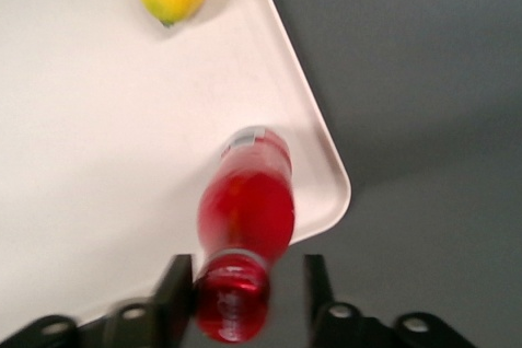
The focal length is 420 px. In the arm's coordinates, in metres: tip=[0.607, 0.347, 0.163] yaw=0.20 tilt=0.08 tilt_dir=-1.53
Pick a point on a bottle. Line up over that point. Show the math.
Bottle: pixel (246, 205)
Spot straight below the gripper: (243, 276)
Gap right in the image ≈ -0.001 m
Gap up in the image ≈ 0.012 m
Image right, in the arm's axes = (cos(yaw), sin(yaw)) = (cos(0.20), sin(0.20)) = (0.980, 0.199)
Image up, in the arm's axes = (-sin(yaw), cos(yaw)) = (-0.199, 0.980)
Move = gap right × image right + gap up × image up = -0.001 × (0.980, 0.199) + 0.012 × (-0.199, 0.980) = (-0.003, 0.012) m
New position = tip + move = (0.607, 0.347) + (-0.003, 0.012) = (0.604, 0.359) m
Length of the move = √((-0.003)² + 0.012²) = 0.012 m
Lined up to begin with (within 0.02 m)? 0.012 < 0.02, so yes
